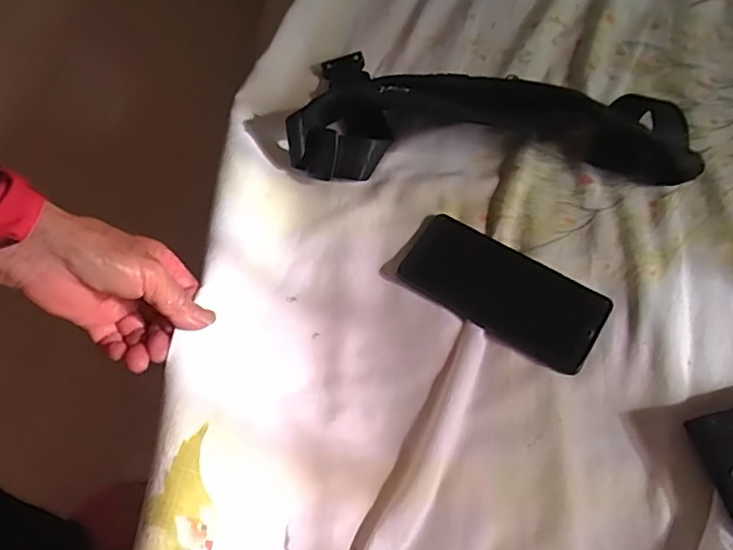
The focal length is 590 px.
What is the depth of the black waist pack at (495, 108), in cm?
51.2
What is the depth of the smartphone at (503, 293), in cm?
47.3
